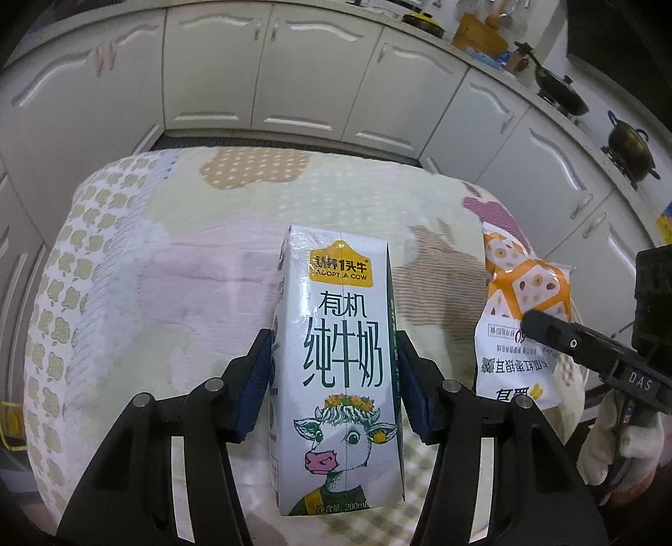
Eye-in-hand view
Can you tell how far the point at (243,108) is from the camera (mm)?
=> 969
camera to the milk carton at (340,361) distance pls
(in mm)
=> 91
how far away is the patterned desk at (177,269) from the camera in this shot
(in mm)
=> 156
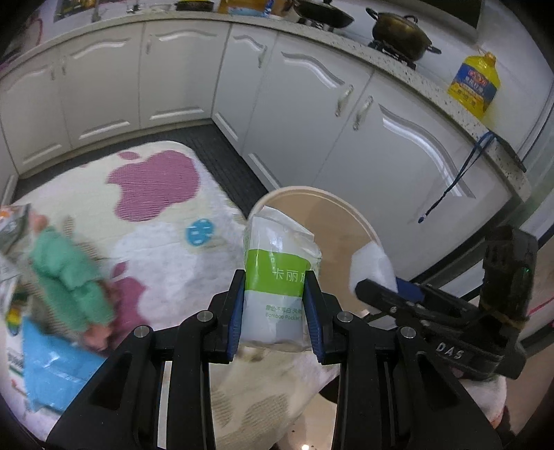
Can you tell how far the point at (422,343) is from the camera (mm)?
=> 55
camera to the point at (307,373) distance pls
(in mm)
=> 160
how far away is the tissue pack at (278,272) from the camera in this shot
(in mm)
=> 107
